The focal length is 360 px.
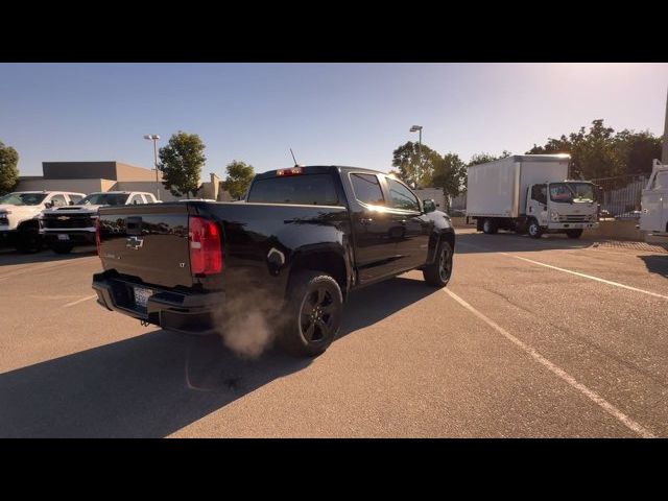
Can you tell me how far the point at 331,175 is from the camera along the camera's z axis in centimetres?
447

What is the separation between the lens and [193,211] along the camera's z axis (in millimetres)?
2803

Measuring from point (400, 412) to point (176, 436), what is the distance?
1.56 meters

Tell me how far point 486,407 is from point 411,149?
6014 centimetres

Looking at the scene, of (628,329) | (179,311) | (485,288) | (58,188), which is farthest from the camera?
(58,188)

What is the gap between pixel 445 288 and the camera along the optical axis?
6.71m

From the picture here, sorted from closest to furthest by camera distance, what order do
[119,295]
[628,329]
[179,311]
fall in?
1. [179,311]
2. [119,295]
3. [628,329]

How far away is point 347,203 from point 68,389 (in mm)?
3267

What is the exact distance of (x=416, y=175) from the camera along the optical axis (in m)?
38.2

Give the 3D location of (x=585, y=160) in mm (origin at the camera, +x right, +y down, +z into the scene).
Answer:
(22426, -8066, 32031)

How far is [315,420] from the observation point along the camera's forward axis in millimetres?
2570

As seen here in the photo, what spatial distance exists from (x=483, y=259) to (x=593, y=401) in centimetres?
792

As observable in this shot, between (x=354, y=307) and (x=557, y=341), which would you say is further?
(x=354, y=307)

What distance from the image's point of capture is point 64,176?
76.1m

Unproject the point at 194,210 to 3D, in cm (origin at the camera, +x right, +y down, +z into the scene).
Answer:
(-109, -31, 280)

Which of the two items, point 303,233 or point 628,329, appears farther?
point 628,329

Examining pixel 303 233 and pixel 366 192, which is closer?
pixel 303 233

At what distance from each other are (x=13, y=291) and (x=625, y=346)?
380 inches

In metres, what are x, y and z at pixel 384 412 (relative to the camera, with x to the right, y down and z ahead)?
(0.37, 1.20, 2.65)

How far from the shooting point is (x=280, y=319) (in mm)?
3365

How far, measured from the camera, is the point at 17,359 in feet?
12.3

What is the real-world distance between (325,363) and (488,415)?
1.55 metres

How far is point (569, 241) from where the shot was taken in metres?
15.3
